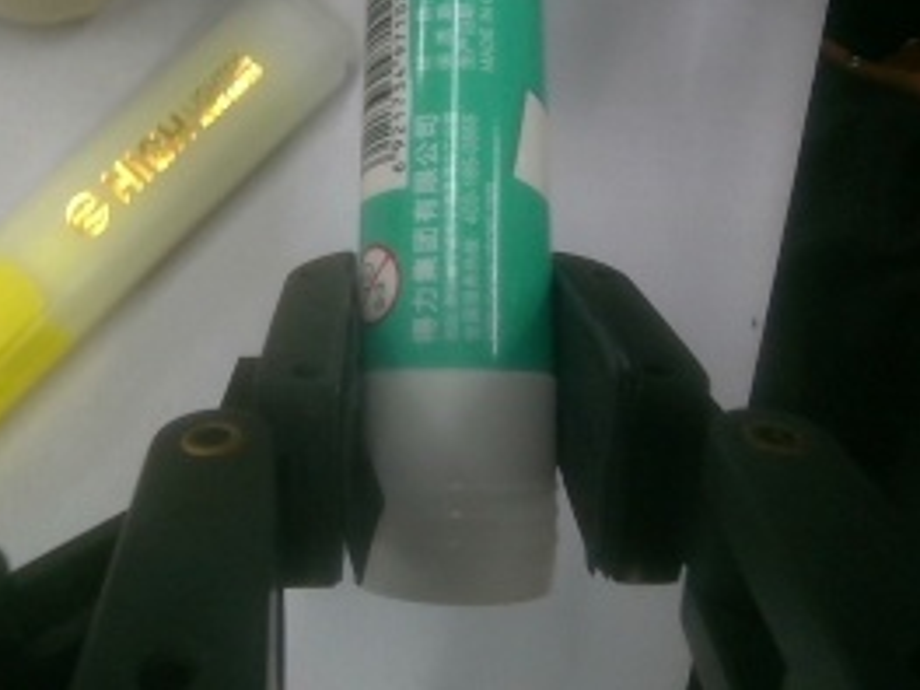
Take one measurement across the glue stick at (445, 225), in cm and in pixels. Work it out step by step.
True size ~ 2.0 cm
Edge pixels: (361, 227), (546, 224)
Size in the image = sqrt((546 - 361)**2 + (227 - 224)**2) = 185 px
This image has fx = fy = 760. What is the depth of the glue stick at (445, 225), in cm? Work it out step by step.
Distance from the camera = focal length * true size / size in the image = 760 * 2.0 / 185 = 8.2 cm
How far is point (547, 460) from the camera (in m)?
0.08
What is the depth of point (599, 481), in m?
0.07
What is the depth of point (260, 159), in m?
0.16
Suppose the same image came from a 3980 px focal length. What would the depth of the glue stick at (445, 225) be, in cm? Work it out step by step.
Distance from the camera = focal length * true size / size in the image = 3980 * 2.0 / 185 = 43.0 cm
